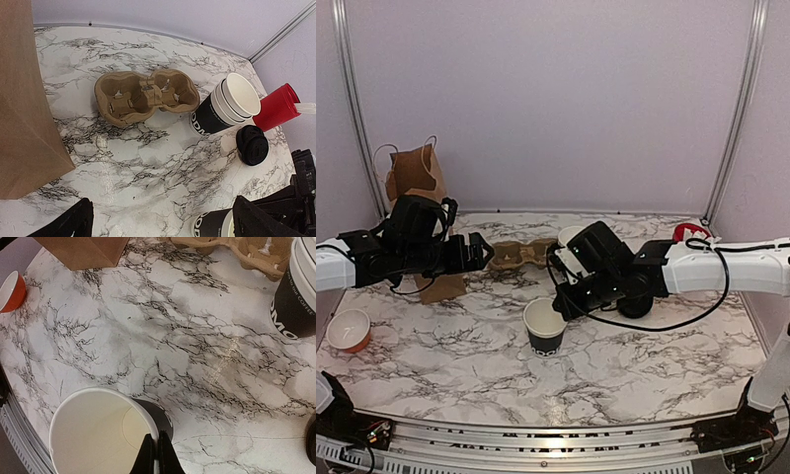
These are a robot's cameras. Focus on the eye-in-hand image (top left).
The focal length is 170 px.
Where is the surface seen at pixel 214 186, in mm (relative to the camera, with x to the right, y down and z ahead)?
(116, 139, 333)

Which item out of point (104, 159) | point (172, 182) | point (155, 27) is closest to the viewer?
point (104, 159)

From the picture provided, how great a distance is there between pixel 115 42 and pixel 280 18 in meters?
0.679

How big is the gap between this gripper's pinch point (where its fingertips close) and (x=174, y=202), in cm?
21.4

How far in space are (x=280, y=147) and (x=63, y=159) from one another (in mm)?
669

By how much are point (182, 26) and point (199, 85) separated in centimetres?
23.7

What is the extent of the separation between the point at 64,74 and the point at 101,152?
0.178m

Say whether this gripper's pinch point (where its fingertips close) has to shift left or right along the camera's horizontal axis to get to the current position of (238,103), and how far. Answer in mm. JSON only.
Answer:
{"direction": "right", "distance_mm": 132}

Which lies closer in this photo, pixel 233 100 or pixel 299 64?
pixel 233 100

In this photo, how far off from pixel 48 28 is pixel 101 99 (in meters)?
0.285

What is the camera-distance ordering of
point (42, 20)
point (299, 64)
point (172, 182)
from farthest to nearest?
1. point (299, 64)
2. point (42, 20)
3. point (172, 182)

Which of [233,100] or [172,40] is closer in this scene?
[233,100]

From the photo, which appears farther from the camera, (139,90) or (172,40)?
(172,40)

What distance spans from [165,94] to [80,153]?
0.222 metres

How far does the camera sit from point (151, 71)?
1.280 feet

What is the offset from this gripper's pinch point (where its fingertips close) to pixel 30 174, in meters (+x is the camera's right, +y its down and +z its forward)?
(-0.132, 0.000, 0.034)

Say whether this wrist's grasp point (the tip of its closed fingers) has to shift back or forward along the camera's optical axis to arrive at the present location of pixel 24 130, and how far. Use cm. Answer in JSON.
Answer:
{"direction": "back", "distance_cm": 2.6}

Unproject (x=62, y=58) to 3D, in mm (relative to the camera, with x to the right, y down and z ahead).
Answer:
(-217, -141, 306)

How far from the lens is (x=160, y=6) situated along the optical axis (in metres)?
0.413

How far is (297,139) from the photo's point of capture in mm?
558

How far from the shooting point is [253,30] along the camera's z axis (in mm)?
559

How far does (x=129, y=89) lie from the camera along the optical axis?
326 millimetres

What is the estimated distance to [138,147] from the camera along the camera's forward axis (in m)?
0.300

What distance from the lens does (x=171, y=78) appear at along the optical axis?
14.28 inches

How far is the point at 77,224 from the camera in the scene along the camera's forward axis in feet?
0.240

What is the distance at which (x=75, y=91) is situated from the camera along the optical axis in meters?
0.290

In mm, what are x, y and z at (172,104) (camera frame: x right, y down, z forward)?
(27, -38, 371)
